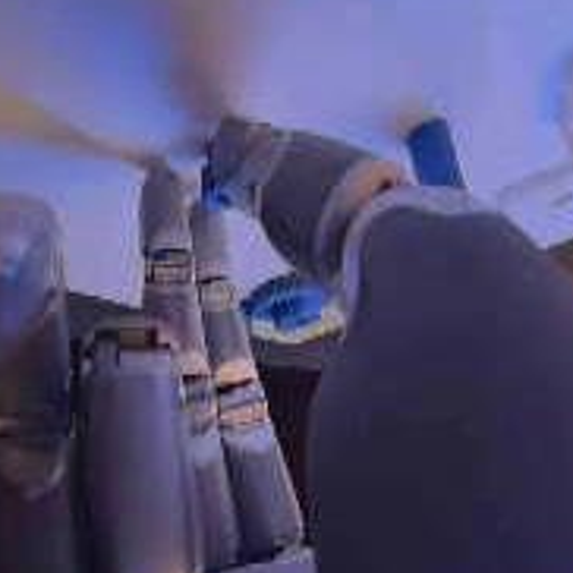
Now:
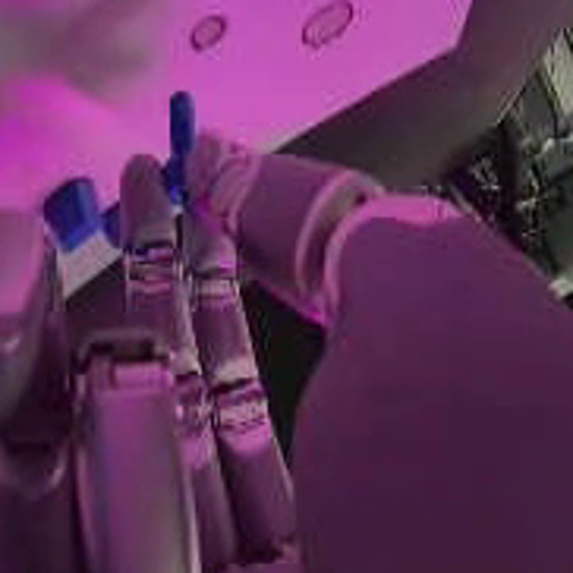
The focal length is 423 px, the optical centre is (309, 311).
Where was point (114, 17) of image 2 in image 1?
[537, 178]
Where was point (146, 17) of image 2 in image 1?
[547, 182]
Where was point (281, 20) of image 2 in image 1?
out of view
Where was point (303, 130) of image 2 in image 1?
[555, 242]
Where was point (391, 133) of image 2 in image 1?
out of view
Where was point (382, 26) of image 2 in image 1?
out of view
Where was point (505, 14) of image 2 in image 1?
out of view
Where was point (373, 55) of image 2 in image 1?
out of view
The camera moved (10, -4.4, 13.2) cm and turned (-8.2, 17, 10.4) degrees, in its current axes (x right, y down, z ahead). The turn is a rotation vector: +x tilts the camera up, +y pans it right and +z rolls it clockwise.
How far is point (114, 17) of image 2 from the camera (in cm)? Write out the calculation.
Same point in image 1: (537, 178)
Lens distortion: too large to triangulate
Estimated depth ≈ 9.8 cm
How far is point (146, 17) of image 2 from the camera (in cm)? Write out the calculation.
Same point in image 1: (547, 182)
Lens distortion: too large to triangulate
Estimated depth ≈ 10.3 cm
